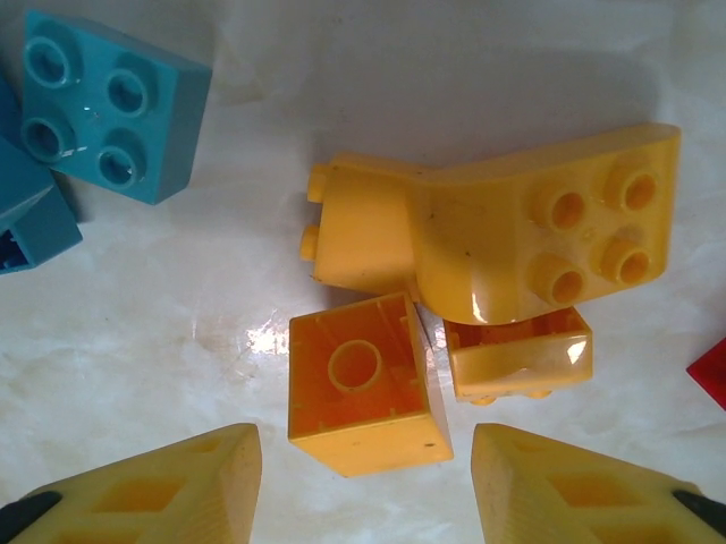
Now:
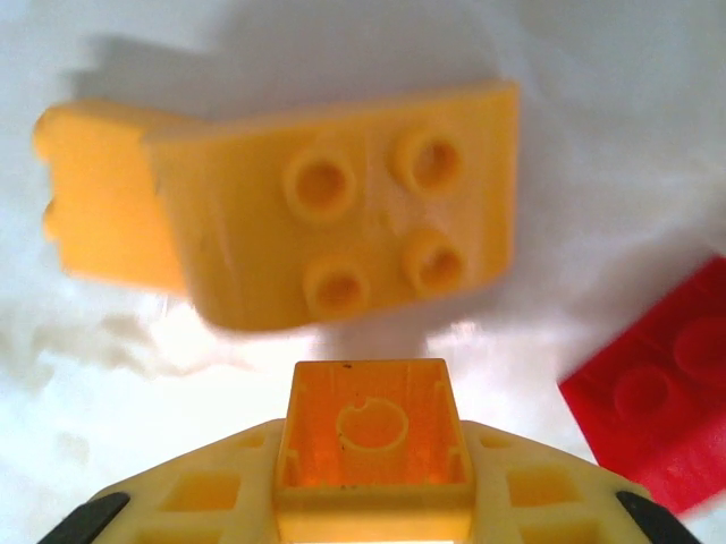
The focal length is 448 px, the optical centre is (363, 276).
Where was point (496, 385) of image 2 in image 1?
[632, 372]
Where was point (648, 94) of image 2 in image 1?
out of view
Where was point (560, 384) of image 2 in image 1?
[688, 367]
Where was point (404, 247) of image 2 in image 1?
[608, 253]
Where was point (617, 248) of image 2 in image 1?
out of view
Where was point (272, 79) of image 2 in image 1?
[474, 132]
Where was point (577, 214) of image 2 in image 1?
[710, 224]
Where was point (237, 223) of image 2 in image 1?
[498, 240]
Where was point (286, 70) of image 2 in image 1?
[485, 125]
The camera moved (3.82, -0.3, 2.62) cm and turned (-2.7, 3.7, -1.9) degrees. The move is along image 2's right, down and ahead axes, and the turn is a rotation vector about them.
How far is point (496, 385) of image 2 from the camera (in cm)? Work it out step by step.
In image 1: (632, 372)
Lens distortion: small
Corrected for the turn = (632, 372) rotated by (2.7, -3.7, 1.9) degrees = (589, 355)
Shift in x = 589 - 496 = 93 px
Pixels from centre = 589 - 363 = 226 px
Depth = (focal length · move right - pixels from centre · move ahead) / shift = (448 · 3.82 - 226 · 2.62) / 93 = (1711.36 - 592.12) / 93 = 1119.24 / 93 = 12.0 cm
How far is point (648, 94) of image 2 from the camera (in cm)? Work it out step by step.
In image 1: out of view, so can't triangulate
Depth by eye ≈ 8.2 cm
